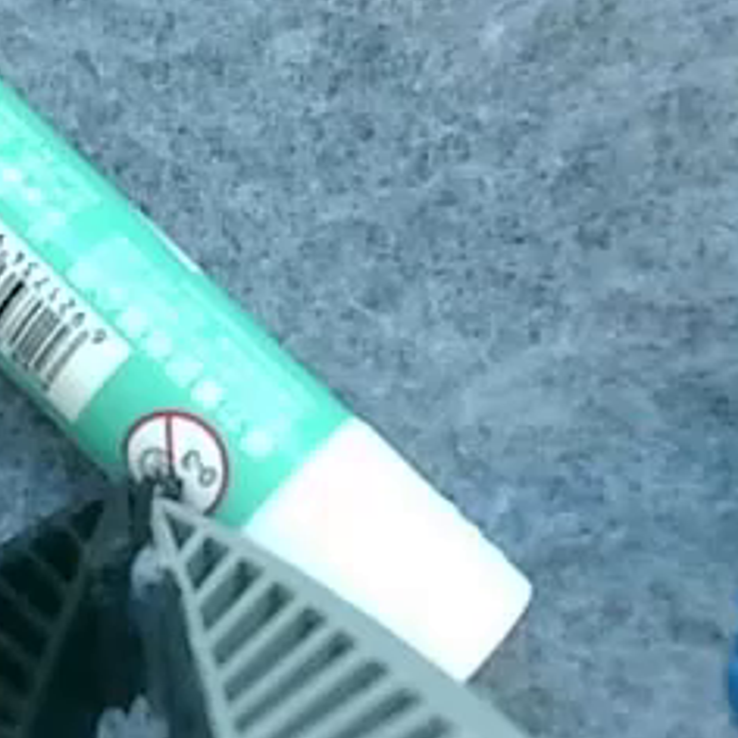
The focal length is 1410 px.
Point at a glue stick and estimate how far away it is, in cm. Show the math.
Position in the image: (92, 311)
Endpoints: (70, 429), (207, 283)
Size in pixels = √((207 − 70)² + (429 − 283)²) = 200 px
Real size ≈ 2.1 cm
Depth = focal length × real size ÷ size in pixels = 1410 × 2.1 ÷ 200 = 14.8 cm
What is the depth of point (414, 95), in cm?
15.6
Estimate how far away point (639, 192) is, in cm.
15.3
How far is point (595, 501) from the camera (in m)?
0.15
